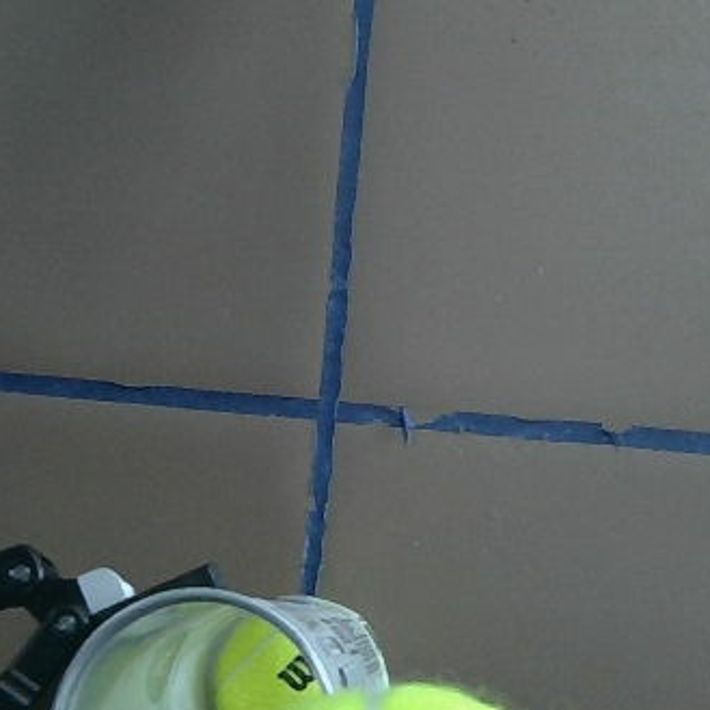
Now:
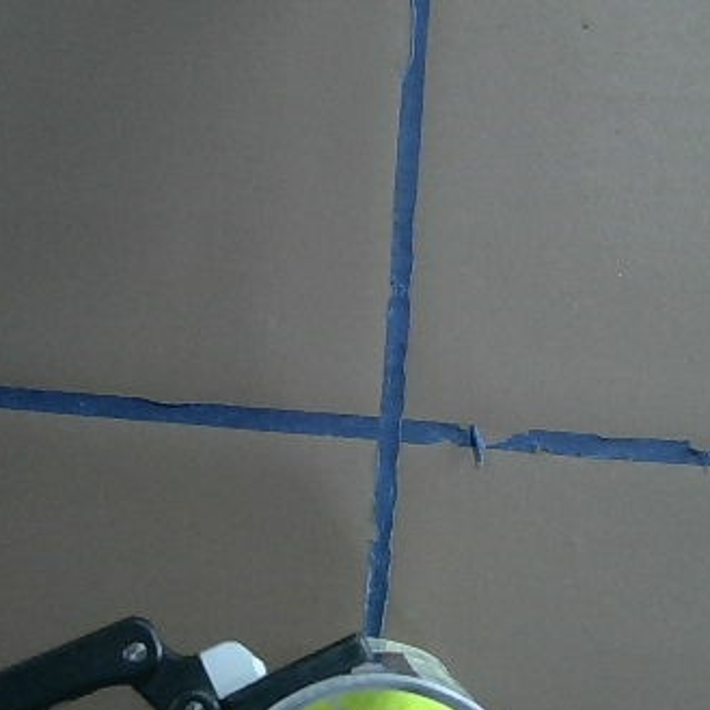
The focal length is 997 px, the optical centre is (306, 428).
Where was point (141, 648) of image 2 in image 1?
[26, 570]
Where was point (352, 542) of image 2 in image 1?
[291, 512]
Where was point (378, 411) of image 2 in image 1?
[317, 394]
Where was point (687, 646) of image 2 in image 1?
[593, 611]
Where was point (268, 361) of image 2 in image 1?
[220, 349]
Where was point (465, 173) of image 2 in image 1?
[400, 178]
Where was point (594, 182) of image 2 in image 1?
[519, 185]
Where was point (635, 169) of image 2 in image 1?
[557, 172]
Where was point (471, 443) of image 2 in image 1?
[400, 423]
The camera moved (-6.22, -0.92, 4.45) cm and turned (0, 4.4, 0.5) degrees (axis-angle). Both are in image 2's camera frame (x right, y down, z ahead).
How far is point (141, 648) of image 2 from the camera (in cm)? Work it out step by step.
Same point in image 1: (26, 570)
Lens distortion: small
Corrected for the turn = (26, 570) rotated by (0, -4.4, -0.5) degrees = (-57, 576)
Disparity in x = -57 - 141 = -198 px
Pixels from centre = -57 - 306 = -363 px
Depth = (focal length · move right - pixels from centre · move ahead) / disparity = (997 · (-6.22) - (-363) · 4.45) / (-198) = (-6201.34 - (-1615.35)) / (-198) = -4585.99 / (-198) = 23.2 cm
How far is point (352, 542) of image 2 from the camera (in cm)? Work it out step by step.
Same point in image 1: (291, 512)
Lens distortion: small
Corrected for the turn = (291, 512) rotated by (0, -4.4, -0.5) degrees = (215, 513)
Disparity in x = 215 - 352 = -137 px
Pixels from centre = 215 - 306 = -91 px
Depth = (focal length · move right - pixels from centre · move ahead) / disparity = (997 · (-6.22) - (-91) · 4.45) / (-137) = (-6201.34 - (-404.95)) / (-137) = -5796.39 / (-137) = 42.3 cm
